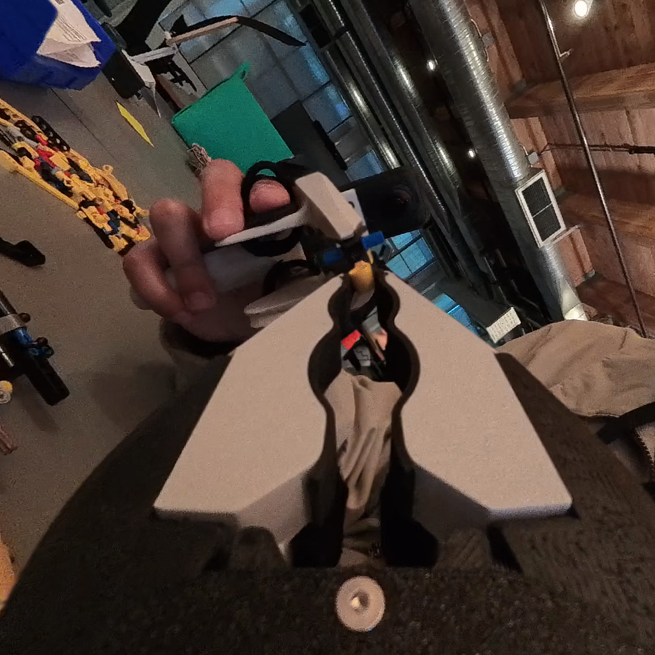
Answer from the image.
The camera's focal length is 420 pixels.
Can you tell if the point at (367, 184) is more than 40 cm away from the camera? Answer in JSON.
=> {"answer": false}
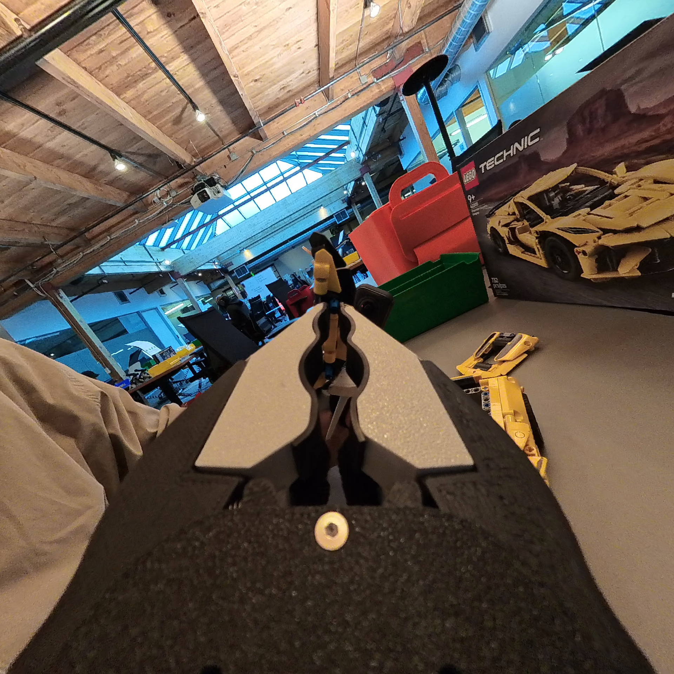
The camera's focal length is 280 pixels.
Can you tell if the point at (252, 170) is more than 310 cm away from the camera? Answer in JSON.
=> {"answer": true}
